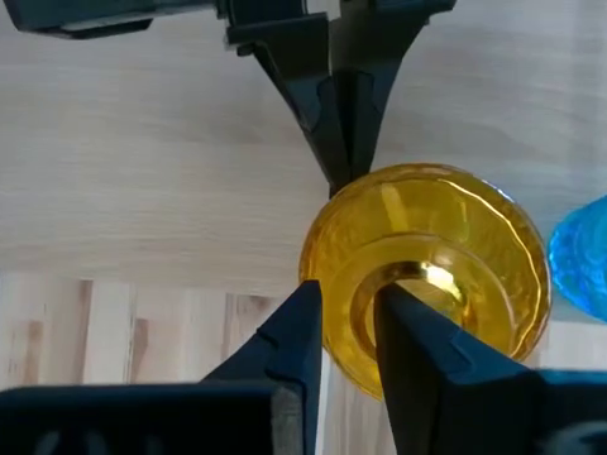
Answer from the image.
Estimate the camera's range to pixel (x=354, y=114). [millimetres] Approx. 151 millimetres.
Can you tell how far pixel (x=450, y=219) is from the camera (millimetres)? Approx. 112 millimetres.
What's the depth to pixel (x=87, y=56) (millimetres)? Approx. 228 millimetres.
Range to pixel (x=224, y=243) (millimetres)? Approx. 214 millimetres.
